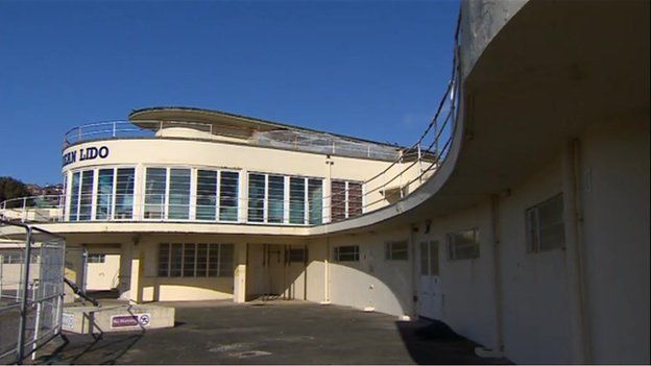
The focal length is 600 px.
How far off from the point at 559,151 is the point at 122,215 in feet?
59.3

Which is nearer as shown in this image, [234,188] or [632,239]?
[632,239]

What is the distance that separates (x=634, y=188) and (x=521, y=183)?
4.57 metres

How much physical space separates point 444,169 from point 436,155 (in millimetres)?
1392

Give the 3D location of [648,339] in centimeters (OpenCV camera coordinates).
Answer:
(249, 121, 461)

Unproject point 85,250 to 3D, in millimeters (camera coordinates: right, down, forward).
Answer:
(-6202, 1749, 15414)

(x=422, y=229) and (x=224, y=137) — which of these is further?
(x=224, y=137)

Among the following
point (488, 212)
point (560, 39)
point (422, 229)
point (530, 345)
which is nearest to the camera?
point (560, 39)

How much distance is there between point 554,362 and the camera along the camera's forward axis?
786cm

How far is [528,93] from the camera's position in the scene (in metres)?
4.95

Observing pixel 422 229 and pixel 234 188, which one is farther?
pixel 234 188

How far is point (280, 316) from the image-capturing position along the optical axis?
1836 cm

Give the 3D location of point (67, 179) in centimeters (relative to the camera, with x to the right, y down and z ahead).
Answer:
(-1032, -13, 2388)

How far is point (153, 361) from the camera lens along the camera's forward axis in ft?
33.8

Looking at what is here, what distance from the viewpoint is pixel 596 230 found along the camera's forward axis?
6.01 meters

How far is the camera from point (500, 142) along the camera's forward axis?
22.6ft

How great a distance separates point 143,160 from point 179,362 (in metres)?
13.6

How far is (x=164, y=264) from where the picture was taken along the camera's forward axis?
936 inches

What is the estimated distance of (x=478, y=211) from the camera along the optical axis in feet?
40.1

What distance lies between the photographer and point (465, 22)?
4.62m

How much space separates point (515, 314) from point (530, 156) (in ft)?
10.3

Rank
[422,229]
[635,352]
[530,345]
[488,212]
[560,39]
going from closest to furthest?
[560,39], [635,352], [530,345], [488,212], [422,229]

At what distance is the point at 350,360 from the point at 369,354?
80 centimetres
